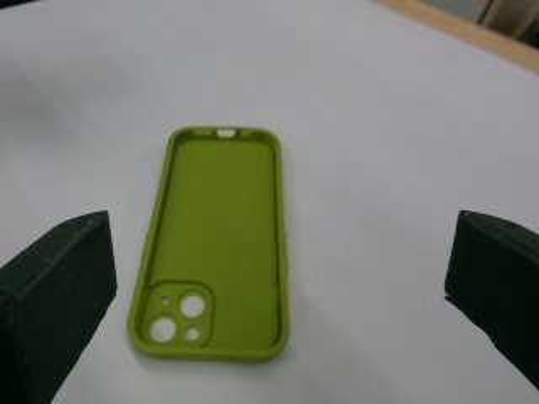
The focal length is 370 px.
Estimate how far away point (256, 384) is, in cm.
16.7
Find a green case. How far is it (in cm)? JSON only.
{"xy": [208, 307], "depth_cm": 18.8}
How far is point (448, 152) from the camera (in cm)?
26.9
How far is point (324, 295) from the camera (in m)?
0.196
